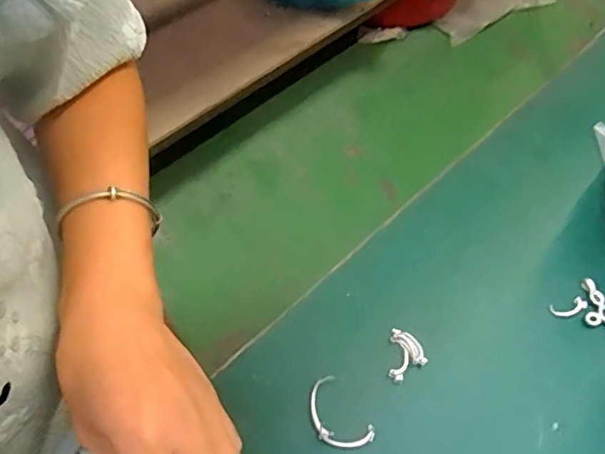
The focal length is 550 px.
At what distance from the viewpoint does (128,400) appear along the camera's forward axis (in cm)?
24.4

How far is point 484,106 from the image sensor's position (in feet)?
4.360

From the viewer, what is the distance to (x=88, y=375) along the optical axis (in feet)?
0.837

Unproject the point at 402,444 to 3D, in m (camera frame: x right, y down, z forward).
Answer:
(0.054, 0.117, 0.299)

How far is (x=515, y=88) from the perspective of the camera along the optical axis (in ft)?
4.309

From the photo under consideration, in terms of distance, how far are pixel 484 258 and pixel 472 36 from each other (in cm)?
120.7

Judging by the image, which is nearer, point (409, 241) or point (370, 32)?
point (409, 241)

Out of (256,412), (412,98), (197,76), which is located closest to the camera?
(256,412)

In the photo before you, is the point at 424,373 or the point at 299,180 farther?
the point at 299,180

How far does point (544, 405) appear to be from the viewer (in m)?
0.312

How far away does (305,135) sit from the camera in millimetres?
1306

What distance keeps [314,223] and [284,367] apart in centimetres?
91.7

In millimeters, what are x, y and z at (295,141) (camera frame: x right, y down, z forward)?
(-18, -200, 1296)

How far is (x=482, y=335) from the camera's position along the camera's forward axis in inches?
12.96

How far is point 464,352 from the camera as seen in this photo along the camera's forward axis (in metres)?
0.324

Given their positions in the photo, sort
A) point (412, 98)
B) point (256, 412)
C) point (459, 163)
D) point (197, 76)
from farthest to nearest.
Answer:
point (412, 98), point (197, 76), point (459, 163), point (256, 412)

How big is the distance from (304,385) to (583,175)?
0.801 feet

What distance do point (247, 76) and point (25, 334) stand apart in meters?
0.965

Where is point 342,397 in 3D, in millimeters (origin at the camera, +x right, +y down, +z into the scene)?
(22, 96, 310)

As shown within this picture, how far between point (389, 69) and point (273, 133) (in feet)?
1.135

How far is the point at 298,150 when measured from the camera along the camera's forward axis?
1.288 m

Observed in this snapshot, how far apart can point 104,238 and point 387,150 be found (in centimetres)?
104.0

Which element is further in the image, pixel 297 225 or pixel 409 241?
pixel 297 225
